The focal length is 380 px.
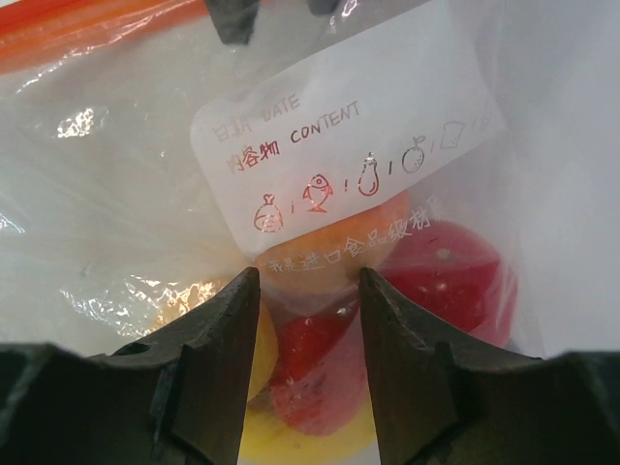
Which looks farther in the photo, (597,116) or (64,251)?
(597,116)

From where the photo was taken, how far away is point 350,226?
0.425 feet

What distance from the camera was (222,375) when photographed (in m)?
0.087

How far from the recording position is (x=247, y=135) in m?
0.117

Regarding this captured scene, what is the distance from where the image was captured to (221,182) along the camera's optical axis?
0.400 feet

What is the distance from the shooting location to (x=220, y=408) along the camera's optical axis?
0.085 m

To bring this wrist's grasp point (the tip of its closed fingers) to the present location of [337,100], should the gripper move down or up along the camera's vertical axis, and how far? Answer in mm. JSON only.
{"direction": "up", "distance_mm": 57}

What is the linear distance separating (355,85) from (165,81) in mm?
95

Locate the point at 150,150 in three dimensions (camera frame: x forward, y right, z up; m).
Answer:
(0.172, -0.074, 0.037)

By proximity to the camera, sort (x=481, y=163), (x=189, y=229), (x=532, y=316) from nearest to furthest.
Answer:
(x=189, y=229)
(x=481, y=163)
(x=532, y=316)

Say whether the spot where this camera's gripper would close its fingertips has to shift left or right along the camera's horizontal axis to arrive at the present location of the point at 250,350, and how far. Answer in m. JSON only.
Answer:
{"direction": "left", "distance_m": 0.019}

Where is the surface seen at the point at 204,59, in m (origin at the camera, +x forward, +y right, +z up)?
(0.167, -0.048, 0.077)

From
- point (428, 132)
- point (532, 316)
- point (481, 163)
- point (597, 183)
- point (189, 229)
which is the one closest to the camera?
point (428, 132)

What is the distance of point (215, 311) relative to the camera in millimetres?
98

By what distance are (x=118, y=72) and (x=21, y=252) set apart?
92 mm

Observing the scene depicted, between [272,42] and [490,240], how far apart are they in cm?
17.5

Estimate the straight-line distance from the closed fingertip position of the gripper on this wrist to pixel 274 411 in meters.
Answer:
0.073

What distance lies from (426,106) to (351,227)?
0.046 m

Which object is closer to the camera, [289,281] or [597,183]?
[289,281]

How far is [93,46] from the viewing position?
155 millimetres

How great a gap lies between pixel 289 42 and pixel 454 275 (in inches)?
4.99

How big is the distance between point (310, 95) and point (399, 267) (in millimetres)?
74

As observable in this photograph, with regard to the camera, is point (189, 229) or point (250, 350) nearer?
point (250, 350)

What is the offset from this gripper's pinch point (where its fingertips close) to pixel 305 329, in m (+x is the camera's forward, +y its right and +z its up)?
(0.007, -0.001, -0.024)

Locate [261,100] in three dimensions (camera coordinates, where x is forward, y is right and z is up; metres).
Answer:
(0.116, -0.016, 0.041)

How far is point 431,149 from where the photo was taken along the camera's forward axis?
126mm

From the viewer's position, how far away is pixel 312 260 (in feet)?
0.437
